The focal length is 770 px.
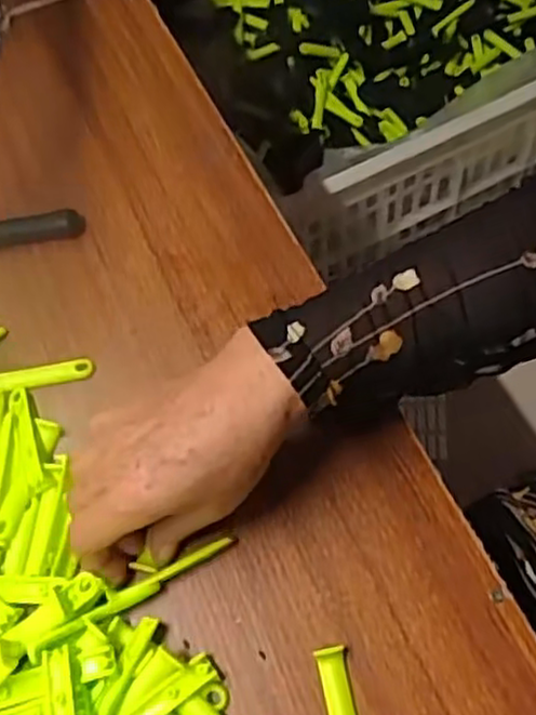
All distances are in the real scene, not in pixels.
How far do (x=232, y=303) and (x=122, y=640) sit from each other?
0.22 metres

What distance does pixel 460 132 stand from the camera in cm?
93.4

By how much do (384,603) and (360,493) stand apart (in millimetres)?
64

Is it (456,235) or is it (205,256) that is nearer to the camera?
(456,235)

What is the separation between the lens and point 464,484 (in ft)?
3.91

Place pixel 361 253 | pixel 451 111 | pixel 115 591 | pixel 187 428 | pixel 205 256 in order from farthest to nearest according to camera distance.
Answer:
pixel 361 253 → pixel 451 111 → pixel 205 256 → pixel 115 591 → pixel 187 428

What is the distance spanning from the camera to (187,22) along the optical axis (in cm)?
120.7

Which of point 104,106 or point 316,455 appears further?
point 104,106

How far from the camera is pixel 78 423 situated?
0.51m

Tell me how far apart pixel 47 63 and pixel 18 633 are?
0.44 meters

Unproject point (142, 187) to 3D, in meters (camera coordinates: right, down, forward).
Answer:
(-0.095, -0.129, 0.583)

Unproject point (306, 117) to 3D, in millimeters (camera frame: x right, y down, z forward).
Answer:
(55, -346, 1093)

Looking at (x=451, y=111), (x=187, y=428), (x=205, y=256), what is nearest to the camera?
(x=187, y=428)

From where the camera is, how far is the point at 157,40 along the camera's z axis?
63.8cm

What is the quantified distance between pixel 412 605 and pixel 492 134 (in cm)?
72.4

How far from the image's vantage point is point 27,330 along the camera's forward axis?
0.54 metres

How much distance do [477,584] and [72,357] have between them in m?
0.29

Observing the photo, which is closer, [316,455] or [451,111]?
[316,455]

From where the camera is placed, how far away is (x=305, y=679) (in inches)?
16.87

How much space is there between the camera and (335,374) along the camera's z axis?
398 millimetres

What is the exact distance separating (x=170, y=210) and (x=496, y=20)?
0.89 m

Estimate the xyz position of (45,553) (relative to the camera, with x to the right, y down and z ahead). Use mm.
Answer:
(-130, 114, 463)

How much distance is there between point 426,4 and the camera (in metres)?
1.21
